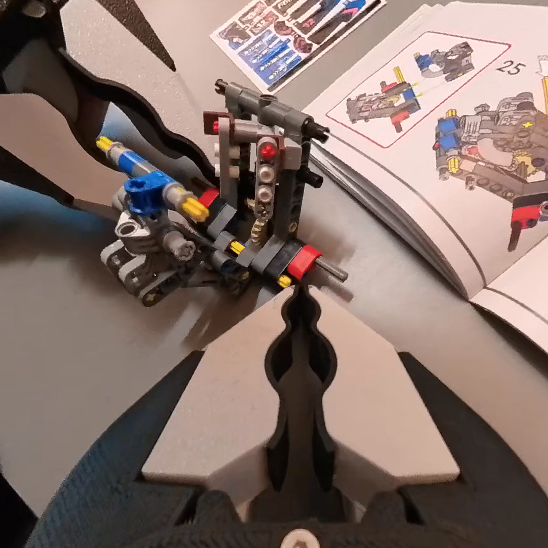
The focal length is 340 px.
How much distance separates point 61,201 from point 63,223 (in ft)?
0.307

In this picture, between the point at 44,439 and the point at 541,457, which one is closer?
the point at 541,457

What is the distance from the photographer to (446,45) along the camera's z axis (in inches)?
6.68

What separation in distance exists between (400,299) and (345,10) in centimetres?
18.2

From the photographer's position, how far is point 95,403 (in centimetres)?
17.3

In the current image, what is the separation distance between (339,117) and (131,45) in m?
0.095

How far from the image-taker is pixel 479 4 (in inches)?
6.95

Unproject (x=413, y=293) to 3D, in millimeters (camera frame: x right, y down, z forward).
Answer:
(60, 9, 140)

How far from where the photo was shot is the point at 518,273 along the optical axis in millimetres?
125

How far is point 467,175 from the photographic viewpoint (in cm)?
12.8

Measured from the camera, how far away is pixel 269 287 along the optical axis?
0.165m

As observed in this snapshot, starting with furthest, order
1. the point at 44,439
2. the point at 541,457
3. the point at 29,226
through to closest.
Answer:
1. the point at 29,226
2. the point at 44,439
3. the point at 541,457

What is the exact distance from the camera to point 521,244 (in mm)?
125

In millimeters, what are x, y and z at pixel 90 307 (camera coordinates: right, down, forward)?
(-103, 21, 198)

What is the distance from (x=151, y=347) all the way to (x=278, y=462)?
12.1 cm

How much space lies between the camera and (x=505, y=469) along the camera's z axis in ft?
0.186

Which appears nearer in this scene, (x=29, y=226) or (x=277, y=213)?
(x=277, y=213)
